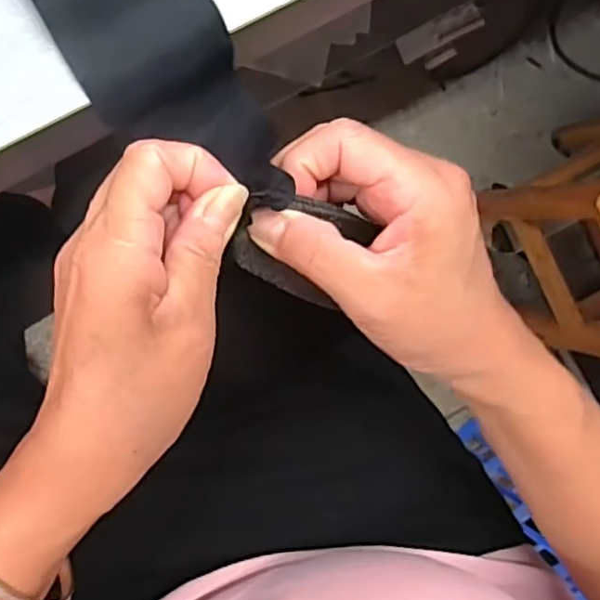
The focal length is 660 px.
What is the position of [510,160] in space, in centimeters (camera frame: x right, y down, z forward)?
(34.0, -23.6, 112.3)

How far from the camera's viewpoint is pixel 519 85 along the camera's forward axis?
110.7 cm

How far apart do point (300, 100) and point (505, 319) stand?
0.848 metres

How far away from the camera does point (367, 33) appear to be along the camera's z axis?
84.4 cm

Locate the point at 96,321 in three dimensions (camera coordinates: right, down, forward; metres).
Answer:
(-0.070, 0.007, 0.217)

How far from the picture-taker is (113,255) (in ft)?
0.709

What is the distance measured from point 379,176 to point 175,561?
0.285 m

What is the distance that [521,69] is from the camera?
1109mm

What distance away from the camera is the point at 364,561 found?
0.357m

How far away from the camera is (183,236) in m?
0.243

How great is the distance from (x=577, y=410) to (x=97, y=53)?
25.4 cm

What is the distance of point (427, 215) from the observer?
0.826ft

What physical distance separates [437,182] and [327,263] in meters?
0.050

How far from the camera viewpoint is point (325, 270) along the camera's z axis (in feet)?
0.833

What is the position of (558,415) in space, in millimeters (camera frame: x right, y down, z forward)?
(106, 46, 298)

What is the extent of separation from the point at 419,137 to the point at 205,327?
3.093ft

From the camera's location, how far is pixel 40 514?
225mm
